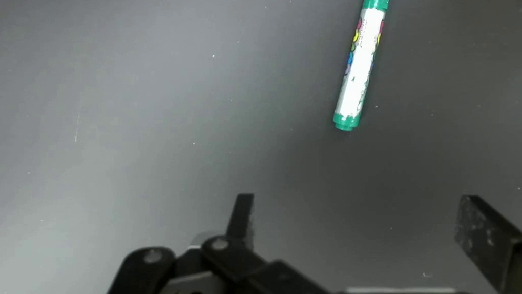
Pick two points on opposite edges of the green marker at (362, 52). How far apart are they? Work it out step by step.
Physical size ≈ 1.8 cm
Endpoints: (351, 49), (375, 56)
Size in the image = sqrt((375 - 351)^2 + (56 - 49)^2) = 25 px
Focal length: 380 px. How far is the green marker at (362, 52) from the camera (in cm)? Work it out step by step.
Distance = focal length * physical size / size in the image = 380 * 1.8 / 25 = 27.4 cm
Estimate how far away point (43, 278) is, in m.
0.346
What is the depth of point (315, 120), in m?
0.300
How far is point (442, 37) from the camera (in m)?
0.280
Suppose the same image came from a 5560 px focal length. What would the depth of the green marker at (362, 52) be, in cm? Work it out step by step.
Distance = focal length * physical size / size in the image = 5560 * 1.8 / 25 = 400.3 cm
